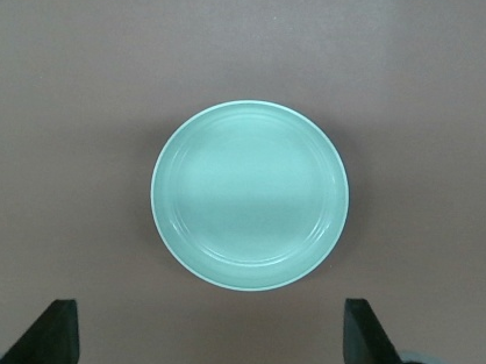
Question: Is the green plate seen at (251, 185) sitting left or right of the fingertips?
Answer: Right.

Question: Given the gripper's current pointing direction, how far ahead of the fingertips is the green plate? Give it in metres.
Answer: Approximately 0.310 m.

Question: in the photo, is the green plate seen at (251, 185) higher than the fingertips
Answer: Yes.

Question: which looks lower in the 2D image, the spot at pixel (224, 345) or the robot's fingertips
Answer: The spot at pixel (224, 345).

